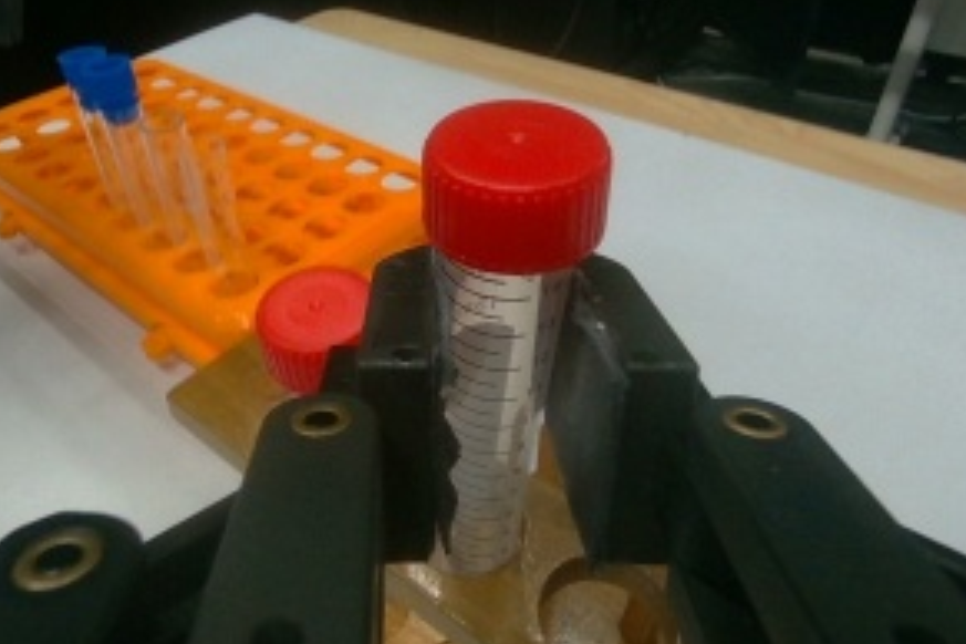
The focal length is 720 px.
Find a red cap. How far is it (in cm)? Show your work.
Location: (516, 190)
Edge pixels: (423, 187), (609, 187)
Span in pixels = 609 - 423 = 186 px
Physical span ≈ 1.7 cm
Distance from the camera = focal length · physical span / span in pixels = 720 · 1.7 / 186 = 6.6 cm
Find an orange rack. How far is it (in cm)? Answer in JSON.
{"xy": [323, 187], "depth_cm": 31.7}
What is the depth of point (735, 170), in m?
0.395
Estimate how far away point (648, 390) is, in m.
0.068
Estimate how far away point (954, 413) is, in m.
0.259
